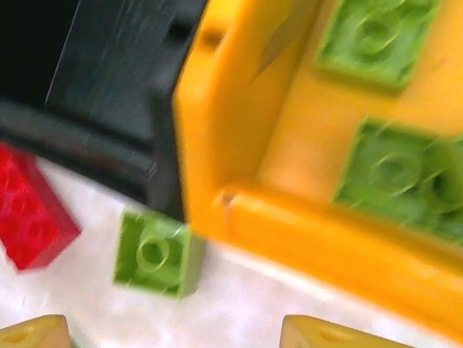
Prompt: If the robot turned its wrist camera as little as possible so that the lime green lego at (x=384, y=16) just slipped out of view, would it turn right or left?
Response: left

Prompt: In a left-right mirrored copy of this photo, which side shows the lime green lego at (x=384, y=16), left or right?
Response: left

